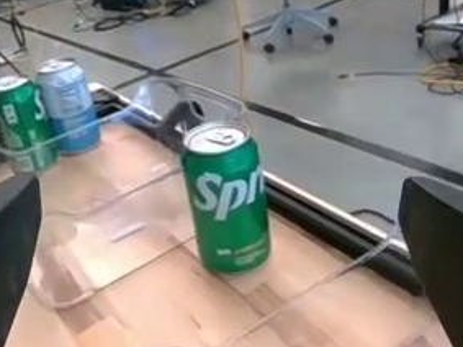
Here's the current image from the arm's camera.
(1) Trimming a strip off just one side edge, which side, right or left, would you crop to cut out the green can at x=220, y=157 but keep the white-and-blue can at x=59, y=74?
Solution: Right
(2) Would rotating the camera to the right push the white-and-blue can at x=59, y=74 further from the centre of view?
Solution: Yes
(3) If a fog effect that thickens with distance were added to this image, which of the green can at x=220, y=157 or the white-and-blue can at x=59, y=74 would look more washed out?
Solution: The white-and-blue can
